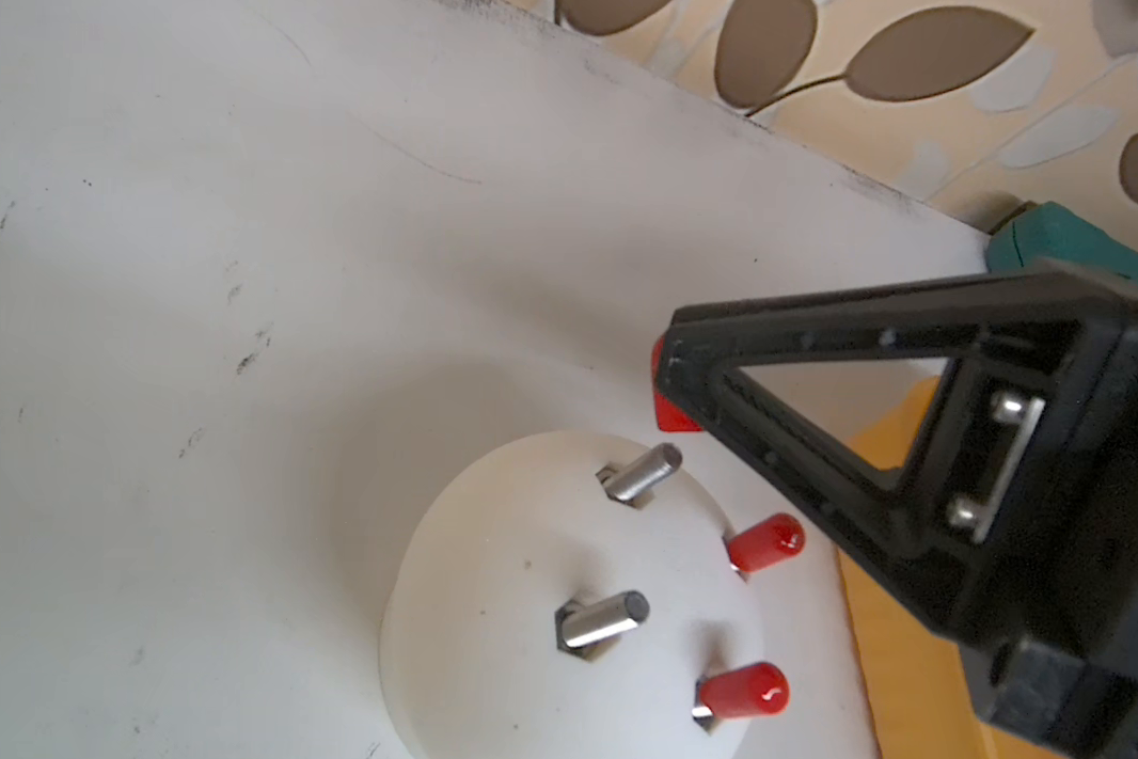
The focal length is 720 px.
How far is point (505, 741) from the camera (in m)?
0.179
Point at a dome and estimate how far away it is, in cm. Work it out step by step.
Position in the image: (462, 737)
Edge pixels: (416, 527), (744, 733)
Size in pixels = sqrt((744 - 416)**2 + (733 - 527)**2) = 387 px
True size ~ 10.3 cm
Distance = focal length * true size / size in pixels = 720 * 10.3 / 387 = 19.2 cm
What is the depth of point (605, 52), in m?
0.466
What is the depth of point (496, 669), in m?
0.181
